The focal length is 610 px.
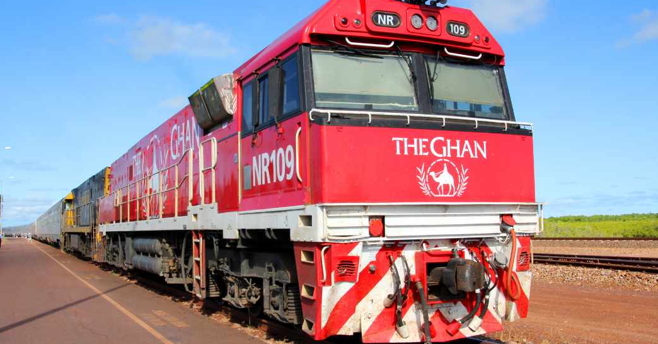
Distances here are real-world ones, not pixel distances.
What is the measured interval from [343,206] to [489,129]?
1.97 meters

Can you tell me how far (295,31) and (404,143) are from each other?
5.55 ft

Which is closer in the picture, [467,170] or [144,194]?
[467,170]

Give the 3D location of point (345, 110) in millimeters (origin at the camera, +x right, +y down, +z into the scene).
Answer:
(154, -588, 5810)

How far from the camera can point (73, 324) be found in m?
9.55

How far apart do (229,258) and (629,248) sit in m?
23.3

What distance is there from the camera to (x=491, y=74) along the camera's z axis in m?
7.01

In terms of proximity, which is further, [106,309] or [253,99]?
[106,309]

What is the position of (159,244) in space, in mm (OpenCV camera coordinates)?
(-3409, 1460, 12194)

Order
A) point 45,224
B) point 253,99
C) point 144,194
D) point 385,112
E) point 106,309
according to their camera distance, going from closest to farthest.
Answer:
1. point 385,112
2. point 253,99
3. point 106,309
4. point 144,194
5. point 45,224

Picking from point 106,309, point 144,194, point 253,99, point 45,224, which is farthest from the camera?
point 45,224

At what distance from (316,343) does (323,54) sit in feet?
11.0

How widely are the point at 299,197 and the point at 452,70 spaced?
2.26 m

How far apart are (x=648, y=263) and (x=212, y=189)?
12.9m

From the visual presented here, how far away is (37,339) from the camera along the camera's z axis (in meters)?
8.34

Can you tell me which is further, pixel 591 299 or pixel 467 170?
pixel 591 299

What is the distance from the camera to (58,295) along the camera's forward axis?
13.4 meters

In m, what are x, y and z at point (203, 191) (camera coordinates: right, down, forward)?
(-1.86, 0.28, 9.00)

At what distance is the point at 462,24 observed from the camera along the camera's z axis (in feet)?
22.1

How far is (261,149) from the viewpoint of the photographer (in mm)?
6982

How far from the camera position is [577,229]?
42.9 meters

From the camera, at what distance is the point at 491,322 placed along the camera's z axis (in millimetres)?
6364

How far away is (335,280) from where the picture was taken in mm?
5578
